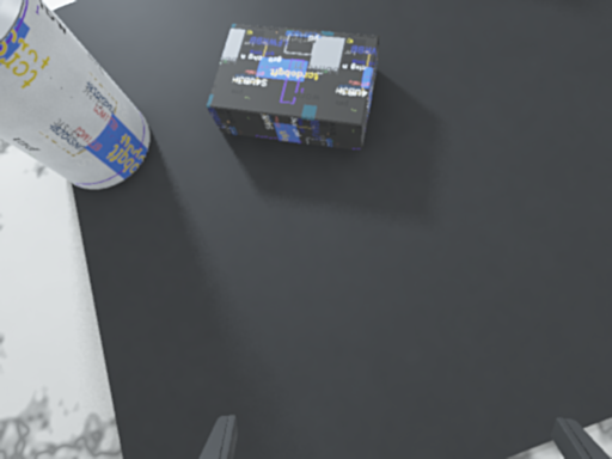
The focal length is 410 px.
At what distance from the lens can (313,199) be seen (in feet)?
0.85

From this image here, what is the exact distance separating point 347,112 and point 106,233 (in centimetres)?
17.0

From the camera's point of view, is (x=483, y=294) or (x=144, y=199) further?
(x=144, y=199)

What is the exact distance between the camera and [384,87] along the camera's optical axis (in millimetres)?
277

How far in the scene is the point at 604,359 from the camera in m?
0.21

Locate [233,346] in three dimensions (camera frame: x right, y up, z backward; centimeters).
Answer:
(-4.1, -6.7, -23.6)

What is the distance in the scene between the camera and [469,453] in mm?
207

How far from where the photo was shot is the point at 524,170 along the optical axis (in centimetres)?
24.9

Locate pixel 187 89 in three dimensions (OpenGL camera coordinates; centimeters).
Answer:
(-8.5, 10.0, -29.5)

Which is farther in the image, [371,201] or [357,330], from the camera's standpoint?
[371,201]

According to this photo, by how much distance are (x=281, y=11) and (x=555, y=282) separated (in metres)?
0.26

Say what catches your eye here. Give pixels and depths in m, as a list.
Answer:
- box (295, 85): 0.248 m
- can (63, 102): 0.205 m

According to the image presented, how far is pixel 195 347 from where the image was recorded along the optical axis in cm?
23.9

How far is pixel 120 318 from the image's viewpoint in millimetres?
249

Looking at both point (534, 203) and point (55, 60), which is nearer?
point (55, 60)

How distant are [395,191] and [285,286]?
88 mm

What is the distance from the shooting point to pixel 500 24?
0.28 metres

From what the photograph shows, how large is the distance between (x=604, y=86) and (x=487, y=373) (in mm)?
194
